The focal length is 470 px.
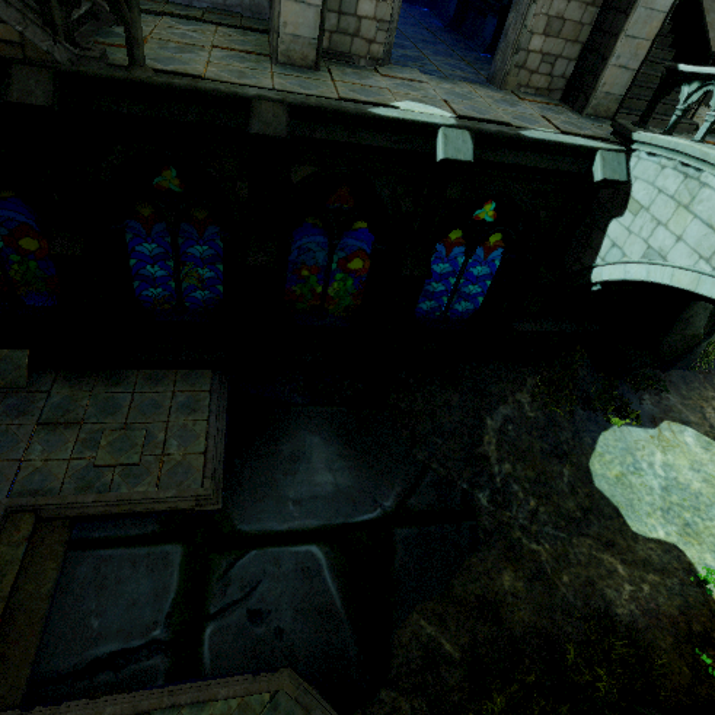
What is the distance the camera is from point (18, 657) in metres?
7.05

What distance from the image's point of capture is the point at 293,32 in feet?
25.7

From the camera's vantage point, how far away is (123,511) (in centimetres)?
862

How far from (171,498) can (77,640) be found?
231cm

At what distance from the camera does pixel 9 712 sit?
21.6ft

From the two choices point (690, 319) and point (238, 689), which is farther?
point (690, 319)

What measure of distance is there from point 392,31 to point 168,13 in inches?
183

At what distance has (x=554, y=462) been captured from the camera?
1096cm

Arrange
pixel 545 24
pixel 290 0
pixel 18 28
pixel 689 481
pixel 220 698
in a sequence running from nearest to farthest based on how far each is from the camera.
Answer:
pixel 18 28, pixel 220 698, pixel 290 0, pixel 545 24, pixel 689 481

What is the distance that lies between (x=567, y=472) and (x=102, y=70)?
460 inches

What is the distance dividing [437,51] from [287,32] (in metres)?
5.65

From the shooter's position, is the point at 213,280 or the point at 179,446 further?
the point at 213,280

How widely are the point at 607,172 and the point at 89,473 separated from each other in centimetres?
1114

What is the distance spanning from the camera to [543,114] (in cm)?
922

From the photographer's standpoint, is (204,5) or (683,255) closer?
(683,255)

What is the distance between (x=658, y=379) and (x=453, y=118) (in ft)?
33.5

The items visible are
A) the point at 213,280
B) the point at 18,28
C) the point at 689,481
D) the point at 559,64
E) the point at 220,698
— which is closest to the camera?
the point at 18,28

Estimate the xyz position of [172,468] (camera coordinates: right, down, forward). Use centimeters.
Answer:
(-356, 209, 921)

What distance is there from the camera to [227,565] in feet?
27.8

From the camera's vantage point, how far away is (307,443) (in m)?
10.5

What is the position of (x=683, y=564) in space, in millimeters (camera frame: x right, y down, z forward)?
(6556, 4106, 9633)

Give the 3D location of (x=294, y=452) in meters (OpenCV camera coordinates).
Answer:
(-1.35, 2.00, 10.27)

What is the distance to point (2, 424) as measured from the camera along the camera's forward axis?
919 centimetres
